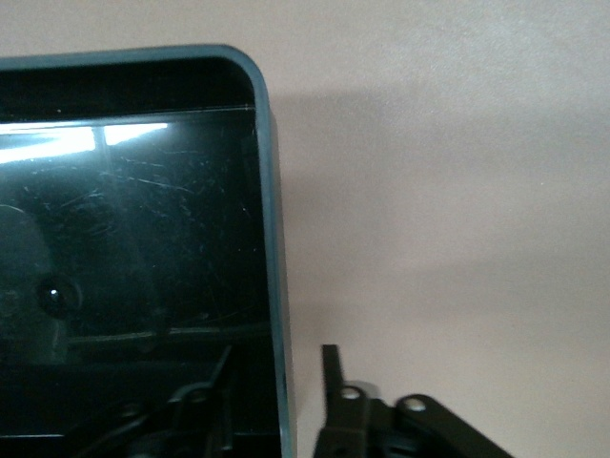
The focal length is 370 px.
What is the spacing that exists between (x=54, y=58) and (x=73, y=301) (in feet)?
0.533

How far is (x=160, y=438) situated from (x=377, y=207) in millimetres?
157

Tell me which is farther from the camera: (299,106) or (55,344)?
(55,344)

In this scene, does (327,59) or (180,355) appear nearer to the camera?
(327,59)

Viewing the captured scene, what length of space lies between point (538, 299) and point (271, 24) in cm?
22.1

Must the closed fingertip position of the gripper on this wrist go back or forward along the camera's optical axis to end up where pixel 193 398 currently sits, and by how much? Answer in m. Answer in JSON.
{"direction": "back", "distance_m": 0.049}

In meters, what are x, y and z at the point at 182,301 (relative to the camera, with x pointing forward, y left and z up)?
(0.214, 0.073, -0.041)

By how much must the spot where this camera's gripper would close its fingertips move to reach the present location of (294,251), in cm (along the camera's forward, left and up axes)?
(5.4, -0.3, 4.7)

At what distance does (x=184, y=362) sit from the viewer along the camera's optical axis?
0.221 metres

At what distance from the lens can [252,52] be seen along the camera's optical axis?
19.0cm

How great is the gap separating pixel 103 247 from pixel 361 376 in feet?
0.582

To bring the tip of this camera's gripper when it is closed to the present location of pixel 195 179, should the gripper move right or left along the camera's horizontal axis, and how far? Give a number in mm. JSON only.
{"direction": "left", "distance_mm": 48}

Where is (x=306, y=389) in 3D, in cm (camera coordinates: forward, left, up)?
(24.6, 0.1, -10.6)

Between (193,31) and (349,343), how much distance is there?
0.199m

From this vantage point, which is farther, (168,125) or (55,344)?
(55,344)

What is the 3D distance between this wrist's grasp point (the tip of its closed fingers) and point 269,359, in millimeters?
59

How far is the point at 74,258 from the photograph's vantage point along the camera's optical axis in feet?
0.681

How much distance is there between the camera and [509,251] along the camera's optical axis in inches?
8.52

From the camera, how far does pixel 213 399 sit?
0.117m

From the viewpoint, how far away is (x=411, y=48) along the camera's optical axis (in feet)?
0.618

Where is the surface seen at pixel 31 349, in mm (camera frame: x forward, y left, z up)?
(222, 167, -72)

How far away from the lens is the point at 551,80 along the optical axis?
191mm

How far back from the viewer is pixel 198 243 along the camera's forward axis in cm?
20.5

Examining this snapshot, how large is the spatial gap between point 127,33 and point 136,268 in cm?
12.4

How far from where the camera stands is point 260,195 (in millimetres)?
192
